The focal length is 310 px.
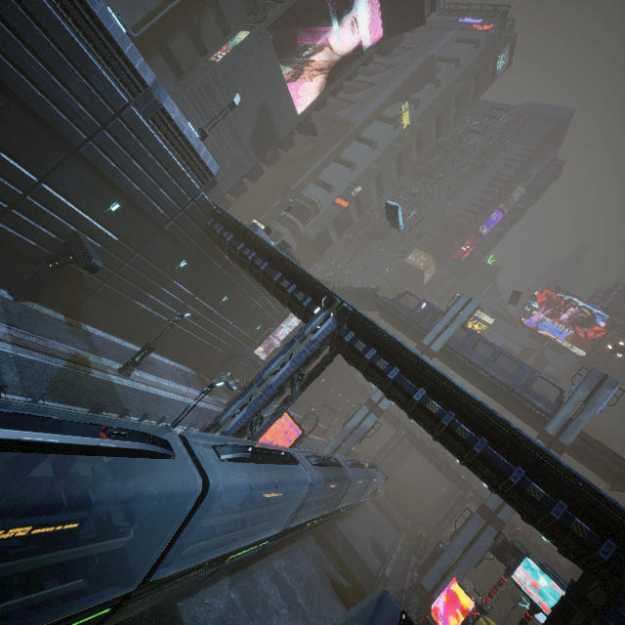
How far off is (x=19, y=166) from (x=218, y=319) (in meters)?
16.9

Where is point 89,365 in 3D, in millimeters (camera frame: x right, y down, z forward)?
(-12530, 2988, 17547)

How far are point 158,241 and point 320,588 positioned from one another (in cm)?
2488

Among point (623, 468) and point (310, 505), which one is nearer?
point (310, 505)

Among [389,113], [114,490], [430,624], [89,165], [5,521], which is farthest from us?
[389,113]

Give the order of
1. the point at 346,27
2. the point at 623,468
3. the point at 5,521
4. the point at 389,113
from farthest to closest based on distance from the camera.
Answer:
the point at 389,113
the point at 346,27
the point at 623,468
the point at 5,521

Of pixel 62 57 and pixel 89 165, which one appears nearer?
pixel 62 57

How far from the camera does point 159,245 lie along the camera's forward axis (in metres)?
21.6

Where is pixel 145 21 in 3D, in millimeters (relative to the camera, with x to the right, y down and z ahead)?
(-14128, -24651, 26516)

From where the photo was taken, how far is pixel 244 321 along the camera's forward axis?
31875 millimetres

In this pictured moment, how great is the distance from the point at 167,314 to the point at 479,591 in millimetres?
67801

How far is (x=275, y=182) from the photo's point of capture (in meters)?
62.4

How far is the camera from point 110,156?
55.4ft

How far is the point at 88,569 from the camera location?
269 inches

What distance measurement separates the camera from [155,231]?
2091cm

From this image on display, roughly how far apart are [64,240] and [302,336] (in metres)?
14.5

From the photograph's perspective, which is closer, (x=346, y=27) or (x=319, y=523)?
(x=319, y=523)

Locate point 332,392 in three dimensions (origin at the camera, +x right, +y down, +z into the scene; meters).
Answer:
(3.84, 15.27, 59.97)

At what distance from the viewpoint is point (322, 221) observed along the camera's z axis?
5788 centimetres

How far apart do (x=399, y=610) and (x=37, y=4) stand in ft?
88.9

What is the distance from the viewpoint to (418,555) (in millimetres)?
38719

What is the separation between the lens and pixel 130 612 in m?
8.48

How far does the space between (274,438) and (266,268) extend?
21697mm
